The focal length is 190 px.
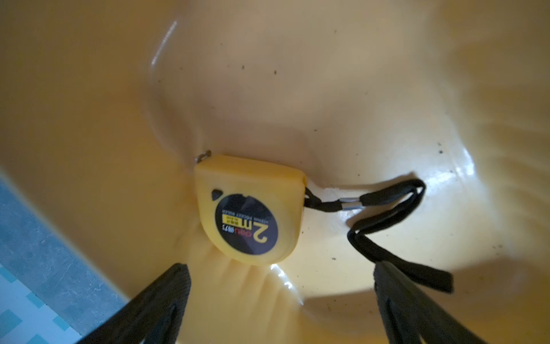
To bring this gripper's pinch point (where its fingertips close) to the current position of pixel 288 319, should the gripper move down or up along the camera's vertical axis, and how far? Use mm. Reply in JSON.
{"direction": "down", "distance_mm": 52}

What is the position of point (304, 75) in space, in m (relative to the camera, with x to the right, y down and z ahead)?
(0.013, -0.041, 0.090)

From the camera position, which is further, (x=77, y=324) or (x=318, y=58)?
(x=77, y=324)

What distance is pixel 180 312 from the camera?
91 mm

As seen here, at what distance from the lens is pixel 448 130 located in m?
0.086

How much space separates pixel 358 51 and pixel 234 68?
58 millimetres

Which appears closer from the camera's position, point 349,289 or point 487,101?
point 487,101

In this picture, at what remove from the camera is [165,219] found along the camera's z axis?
0.344 feet

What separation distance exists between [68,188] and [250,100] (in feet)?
0.280

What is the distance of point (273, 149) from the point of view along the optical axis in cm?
10.8

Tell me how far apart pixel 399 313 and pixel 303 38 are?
0.376 ft

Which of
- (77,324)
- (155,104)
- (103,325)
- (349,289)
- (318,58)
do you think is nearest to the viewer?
(103,325)

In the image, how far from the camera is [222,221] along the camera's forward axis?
11.0 cm

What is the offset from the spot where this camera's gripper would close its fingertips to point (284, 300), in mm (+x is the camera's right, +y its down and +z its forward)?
(6, 41, 47)

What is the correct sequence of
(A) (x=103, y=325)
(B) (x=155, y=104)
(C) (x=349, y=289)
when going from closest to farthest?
(A) (x=103, y=325) → (B) (x=155, y=104) → (C) (x=349, y=289)

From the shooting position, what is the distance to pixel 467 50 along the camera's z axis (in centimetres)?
7.4

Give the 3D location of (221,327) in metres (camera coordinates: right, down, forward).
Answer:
(-0.030, 0.082, 0.106)

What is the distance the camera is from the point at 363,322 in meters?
0.140

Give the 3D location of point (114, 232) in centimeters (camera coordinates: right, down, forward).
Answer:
(-7.2, 2.7, 8.6)

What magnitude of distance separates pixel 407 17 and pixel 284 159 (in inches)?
3.01

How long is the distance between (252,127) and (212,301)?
94 mm

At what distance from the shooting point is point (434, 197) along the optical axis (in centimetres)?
9.9

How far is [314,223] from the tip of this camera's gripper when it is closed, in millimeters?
40

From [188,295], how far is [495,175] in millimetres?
157

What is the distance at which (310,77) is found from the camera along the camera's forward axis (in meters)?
0.090

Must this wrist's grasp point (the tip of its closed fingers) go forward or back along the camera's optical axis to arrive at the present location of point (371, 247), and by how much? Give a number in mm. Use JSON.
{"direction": "forward", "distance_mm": 19}

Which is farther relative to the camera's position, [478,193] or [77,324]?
[77,324]
